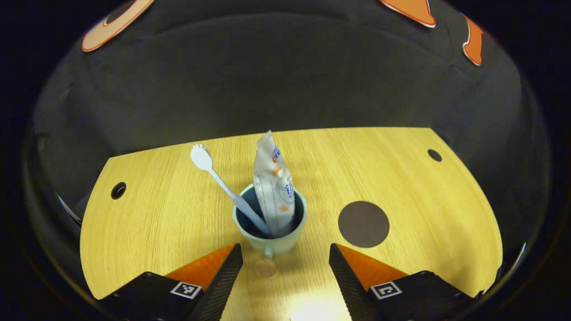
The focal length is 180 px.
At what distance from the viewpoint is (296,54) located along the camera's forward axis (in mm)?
266

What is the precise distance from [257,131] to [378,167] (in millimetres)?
314

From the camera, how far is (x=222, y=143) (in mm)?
430

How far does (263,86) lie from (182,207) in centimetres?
31.7

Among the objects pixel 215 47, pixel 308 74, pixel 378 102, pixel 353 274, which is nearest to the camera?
pixel 353 274

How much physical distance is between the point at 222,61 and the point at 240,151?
0.237m

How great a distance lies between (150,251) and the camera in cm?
21.4

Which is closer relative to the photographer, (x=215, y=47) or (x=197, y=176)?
(x=215, y=47)

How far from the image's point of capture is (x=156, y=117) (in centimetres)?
32.7

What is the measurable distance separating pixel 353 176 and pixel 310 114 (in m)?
0.194

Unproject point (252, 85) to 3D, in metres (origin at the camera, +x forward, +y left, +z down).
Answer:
(0.317, 0.064, -0.169)

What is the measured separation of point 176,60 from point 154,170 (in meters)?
0.306

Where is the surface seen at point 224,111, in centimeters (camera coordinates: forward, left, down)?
(36.0, 13.4, -12.6)

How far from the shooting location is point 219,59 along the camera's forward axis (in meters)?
0.253

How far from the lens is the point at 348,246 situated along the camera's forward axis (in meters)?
0.248

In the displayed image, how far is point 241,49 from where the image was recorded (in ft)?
0.796

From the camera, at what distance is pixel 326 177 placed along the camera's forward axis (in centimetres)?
36.1

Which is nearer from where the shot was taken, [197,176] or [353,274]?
[353,274]

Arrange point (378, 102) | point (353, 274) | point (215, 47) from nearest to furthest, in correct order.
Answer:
point (353, 274) < point (215, 47) < point (378, 102)

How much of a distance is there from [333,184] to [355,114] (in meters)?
0.221

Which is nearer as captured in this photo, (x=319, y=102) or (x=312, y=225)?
(x=312, y=225)

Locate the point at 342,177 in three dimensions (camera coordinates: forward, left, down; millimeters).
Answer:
(362, -124, 41)

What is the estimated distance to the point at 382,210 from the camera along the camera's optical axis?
0.975 ft
